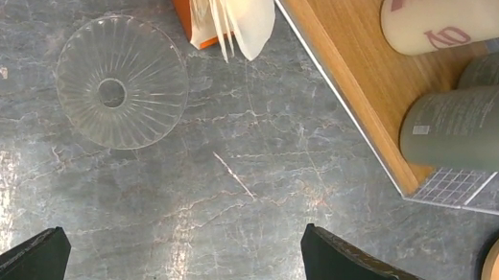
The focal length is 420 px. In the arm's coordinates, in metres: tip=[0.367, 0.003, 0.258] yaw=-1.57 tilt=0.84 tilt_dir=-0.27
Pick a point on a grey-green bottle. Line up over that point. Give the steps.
Grey-green bottle: pixel (486, 127)
Spot straight below the gripper: (109, 186)
Offset right in the picture ≈ 0.319 m
Offset up in the picture ≈ 0.055 m
Picture right, in the arm's axes = (cos(yaw), sin(yaw)) = (cos(-1.57), sin(-1.57)) = (0.001, -1.000)
Picture up, in the arm's axes = (-sin(yaw), cos(yaw)) = (1.000, 0.001)
Move = offset right · picture right + offset up · picture up = 0.319 · (0.001, -1.000) + 0.055 · (1.000, 0.001) = (0.055, -0.319) m
Goal = tip + move = (0.367, 0.003) + (0.055, -0.319) = (0.422, -0.316) m
Length of the move = √(0.055² + (-0.319)²) = 0.324 m
Lined up before moving (within 0.02 m)? 0.324 ≥ 0.02, so no
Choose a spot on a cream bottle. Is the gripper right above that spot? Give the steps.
Cream bottle: pixel (458, 3)
Spot straight below the gripper: (109, 186)
Offset right in the picture ≈ 0.284 m
Offset up in the picture ≈ 0.159 m
Picture right, in the arm's axes = (cos(yaw), sin(yaw)) = (cos(-1.57), sin(-1.57)) = (0.001, -1.000)
Picture up, in the arm's axes = (-sin(yaw), cos(yaw)) = (1.000, 0.001)
Move = offset right · picture right + offset up · picture up = 0.284 · (0.001, -1.000) + 0.159 · (1.000, 0.001) = (0.159, -0.284) m
Goal = tip + move = (0.367, 0.003) + (0.159, -0.284) = (0.526, -0.281) m
Length of the move = √(0.159² + (-0.284)²) = 0.325 m
Lined up (within 0.02 m)? 0.325 ≥ 0.02, so no
